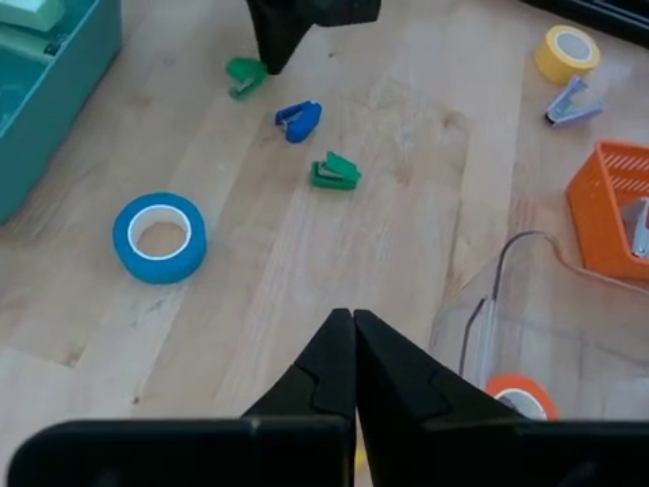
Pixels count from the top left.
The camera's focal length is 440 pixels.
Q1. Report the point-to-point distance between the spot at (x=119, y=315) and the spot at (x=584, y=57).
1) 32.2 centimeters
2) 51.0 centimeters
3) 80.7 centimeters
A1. 2) 51.0 centimeters

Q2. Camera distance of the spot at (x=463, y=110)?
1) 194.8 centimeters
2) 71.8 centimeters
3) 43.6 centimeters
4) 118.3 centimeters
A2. 3) 43.6 centimeters

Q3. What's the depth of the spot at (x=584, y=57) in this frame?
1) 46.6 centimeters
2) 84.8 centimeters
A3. 1) 46.6 centimeters

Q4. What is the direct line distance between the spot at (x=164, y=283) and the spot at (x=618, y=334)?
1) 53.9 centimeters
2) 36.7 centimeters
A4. 2) 36.7 centimeters

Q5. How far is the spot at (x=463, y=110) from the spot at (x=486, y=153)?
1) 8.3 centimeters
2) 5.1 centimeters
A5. 2) 5.1 centimeters

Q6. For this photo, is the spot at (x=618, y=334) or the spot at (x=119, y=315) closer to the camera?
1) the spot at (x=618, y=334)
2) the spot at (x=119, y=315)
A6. 2) the spot at (x=119, y=315)

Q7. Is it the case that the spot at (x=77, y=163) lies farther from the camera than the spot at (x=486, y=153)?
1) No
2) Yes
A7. 1) No

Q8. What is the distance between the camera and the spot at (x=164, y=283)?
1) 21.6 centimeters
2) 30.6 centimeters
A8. 2) 30.6 centimeters

